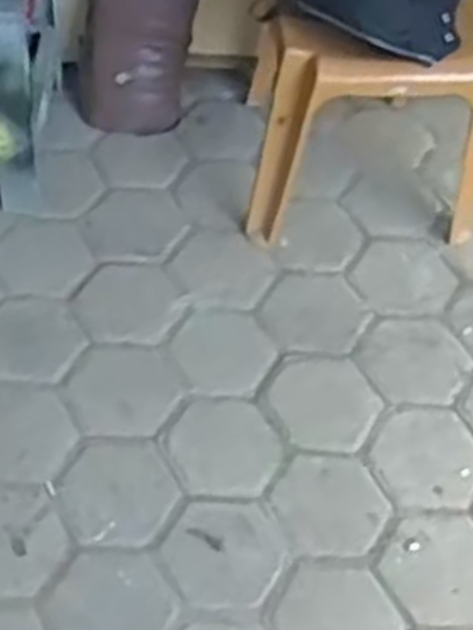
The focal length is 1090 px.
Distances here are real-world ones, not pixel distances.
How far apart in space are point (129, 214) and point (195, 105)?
0.329m

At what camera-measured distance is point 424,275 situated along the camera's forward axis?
2.128 metres

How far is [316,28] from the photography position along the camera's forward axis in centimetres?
188.2

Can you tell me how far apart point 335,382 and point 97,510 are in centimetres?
48.6

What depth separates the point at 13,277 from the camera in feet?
6.653

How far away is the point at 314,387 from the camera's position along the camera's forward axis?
1939 mm

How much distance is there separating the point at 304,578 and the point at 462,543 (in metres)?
0.260

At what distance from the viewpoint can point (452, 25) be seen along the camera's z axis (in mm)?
1892

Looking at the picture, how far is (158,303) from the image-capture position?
203.8cm

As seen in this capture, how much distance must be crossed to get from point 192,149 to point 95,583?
98.7 cm

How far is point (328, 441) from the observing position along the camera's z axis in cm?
186.5

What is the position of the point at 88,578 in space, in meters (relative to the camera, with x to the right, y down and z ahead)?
(-0.229, 0.407, 1.674)

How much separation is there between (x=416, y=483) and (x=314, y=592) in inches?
10.25

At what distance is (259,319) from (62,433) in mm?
431

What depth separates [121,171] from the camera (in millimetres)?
2224

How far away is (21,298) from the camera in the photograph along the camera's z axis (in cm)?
200.1

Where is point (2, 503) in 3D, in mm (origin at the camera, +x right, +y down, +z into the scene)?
(-381, 306, 1745)

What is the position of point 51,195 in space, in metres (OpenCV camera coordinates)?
(-0.367, -0.236, 2.128)
